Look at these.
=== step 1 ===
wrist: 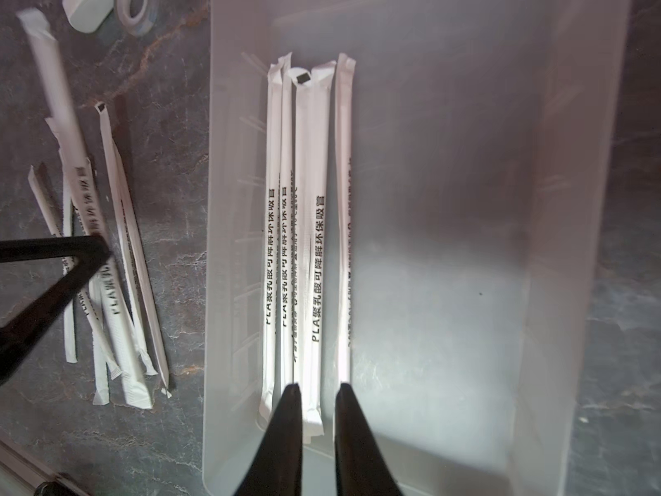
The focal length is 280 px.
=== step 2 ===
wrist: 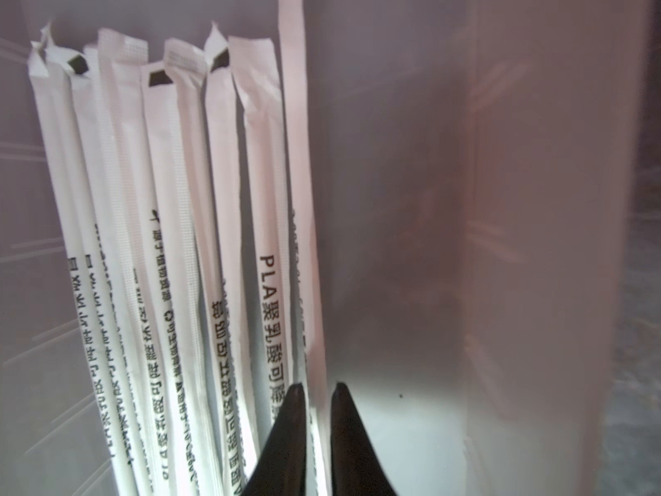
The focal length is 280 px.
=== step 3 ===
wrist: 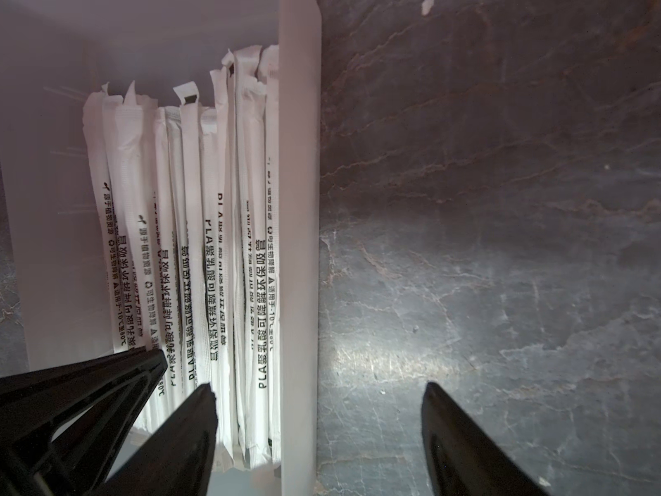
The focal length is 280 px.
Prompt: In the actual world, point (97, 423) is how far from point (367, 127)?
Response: Approximately 21.5 centimeters.

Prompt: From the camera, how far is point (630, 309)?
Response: Approximately 14.4 centimeters.

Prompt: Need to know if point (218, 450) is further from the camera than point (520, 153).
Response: Yes.

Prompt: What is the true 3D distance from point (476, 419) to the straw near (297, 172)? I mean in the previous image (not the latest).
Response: Approximately 10.4 centimeters.

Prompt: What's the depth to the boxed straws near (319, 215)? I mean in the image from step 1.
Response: Approximately 18.2 centimeters.

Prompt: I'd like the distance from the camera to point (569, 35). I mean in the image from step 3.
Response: Approximately 13.3 centimeters.

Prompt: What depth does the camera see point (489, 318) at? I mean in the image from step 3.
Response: Approximately 15.8 centimeters.

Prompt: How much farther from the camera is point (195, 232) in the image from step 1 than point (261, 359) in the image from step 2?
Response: 11.8 centimeters.

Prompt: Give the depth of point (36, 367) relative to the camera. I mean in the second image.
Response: Approximately 10.7 centimeters.

